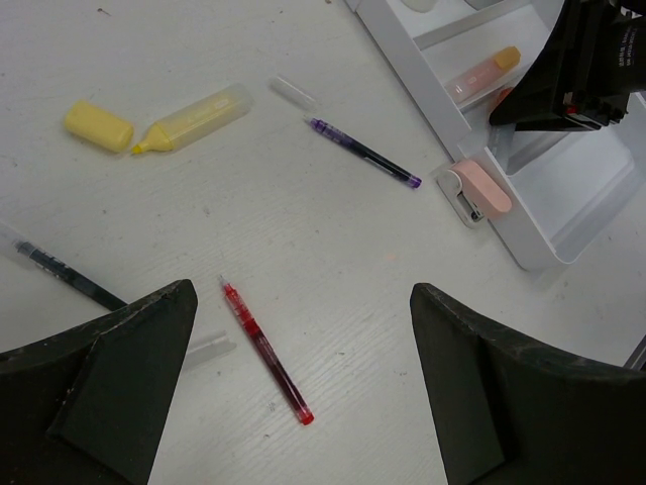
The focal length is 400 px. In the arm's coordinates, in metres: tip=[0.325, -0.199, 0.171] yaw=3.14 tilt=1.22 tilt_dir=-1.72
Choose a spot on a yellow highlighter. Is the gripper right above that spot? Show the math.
Yellow highlighter: pixel (207, 115)
Spot straight below the gripper: (233, 328)
Offset right in the image ≈ -0.034 m
Offset up in the image ≈ 0.162 m
Image right, in the arm's axes = (cos(yaw), sin(yaw)) = (cos(3.14), sin(3.14)) = (-1.000, 0.002)
Image up, in the arm's axes = (-sin(yaw), cos(yaw)) = (-0.002, -1.000)
Move = offset right · image right + offset up · image up = -0.034 · (-1.000, 0.002) + 0.162 · (-0.002, -1.000) = (0.034, -0.162) m
New position = tip + move = (0.325, -0.199) + (0.034, -0.162) = (0.359, -0.361) m
Length of the move = √(0.034² + (-0.162)²) = 0.166 m
Lined up (within 0.02 m)? 0.166 ≥ 0.02, so no
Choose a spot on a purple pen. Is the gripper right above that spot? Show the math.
Purple pen: pixel (319, 125)
Spot straight below the gripper: (233, 328)
Offset right in the image ≈ 0.061 m
Offset up in the image ≈ 0.176 m
Image right, in the arm's axes = (cos(yaw), sin(yaw)) = (cos(3.14), sin(3.14)) = (-1.000, 0.002)
Image up, in the arm's axes = (-sin(yaw), cos(yaw)) = (-0.002, -1.000)
Move = offset right · image right + offset up · image up = 0.061 · (-1.000, 0.002) + 0.176 · (-0.002, -1.000) = (-0.061, -0.176) m
New position = tip + move = (0.325, -0.199) + (-0.061, -0.176) = (0.264, -0.375) m
Length of the move = √((-0.061)² + (-0.176)²) = 0.186 m
Lined up (within 0.02 m)? 0.186 ≥ 0.02, so no
